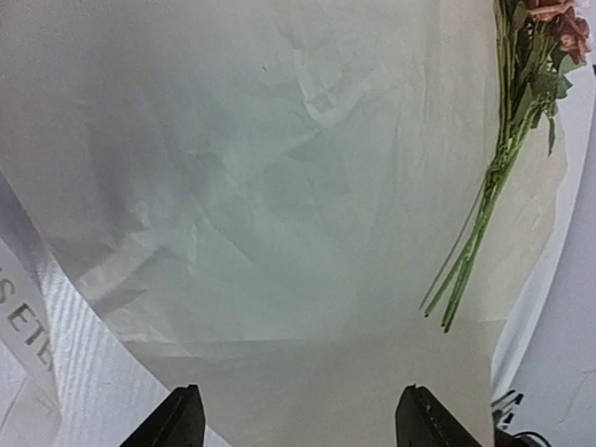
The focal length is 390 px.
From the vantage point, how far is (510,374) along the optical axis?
2.122 feet

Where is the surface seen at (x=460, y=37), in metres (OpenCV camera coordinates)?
(0.122, -0.140, 0.254)

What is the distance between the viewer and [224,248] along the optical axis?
0.175m

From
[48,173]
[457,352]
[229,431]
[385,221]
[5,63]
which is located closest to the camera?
[5,63]

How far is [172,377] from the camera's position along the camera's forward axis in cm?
17.4

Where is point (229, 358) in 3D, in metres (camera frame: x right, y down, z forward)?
(-0.036, 0.070, 0.194)

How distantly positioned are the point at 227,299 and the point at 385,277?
0.123 m

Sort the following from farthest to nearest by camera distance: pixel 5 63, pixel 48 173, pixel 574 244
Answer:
1. pixel 574 244
2. pixel 48 173
3. pixel 5 63

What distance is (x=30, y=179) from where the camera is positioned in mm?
115

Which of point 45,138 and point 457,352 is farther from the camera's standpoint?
point 457,352

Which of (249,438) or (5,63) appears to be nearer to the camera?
(5,63)

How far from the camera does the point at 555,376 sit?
64.6cm

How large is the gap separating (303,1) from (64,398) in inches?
8.37

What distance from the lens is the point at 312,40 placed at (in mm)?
175

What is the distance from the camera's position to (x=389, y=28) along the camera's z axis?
8.06 inches

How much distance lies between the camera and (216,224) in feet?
0.556

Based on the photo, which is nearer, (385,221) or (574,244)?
(385,221)

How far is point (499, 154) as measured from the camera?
0.332 metres

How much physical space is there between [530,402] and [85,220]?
2.869 feet

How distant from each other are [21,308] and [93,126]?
0.074 meters

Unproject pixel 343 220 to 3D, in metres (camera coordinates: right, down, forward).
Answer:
(0.026, -0.002, 0.220)

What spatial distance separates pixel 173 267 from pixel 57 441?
4.16 inches

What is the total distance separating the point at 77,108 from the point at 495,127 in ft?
1.099
